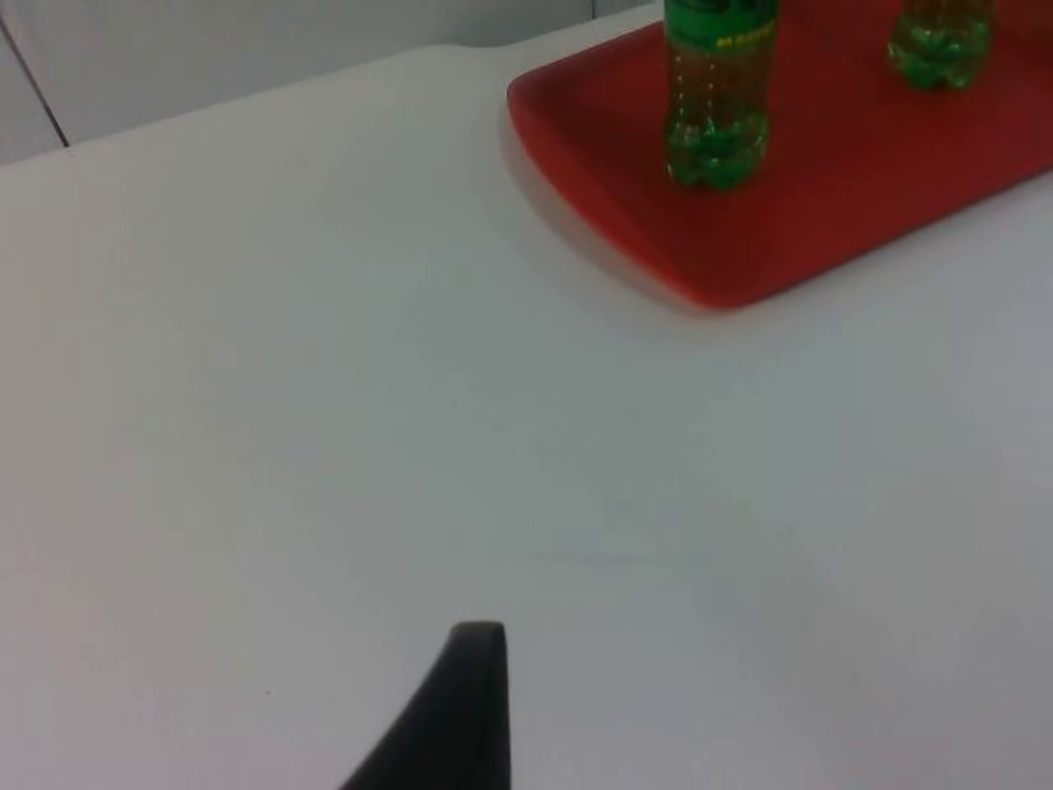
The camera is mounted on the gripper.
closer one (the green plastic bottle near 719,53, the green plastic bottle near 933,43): The green plastic bottle near 719,53.
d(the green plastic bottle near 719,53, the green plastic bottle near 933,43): 19.0 cm.
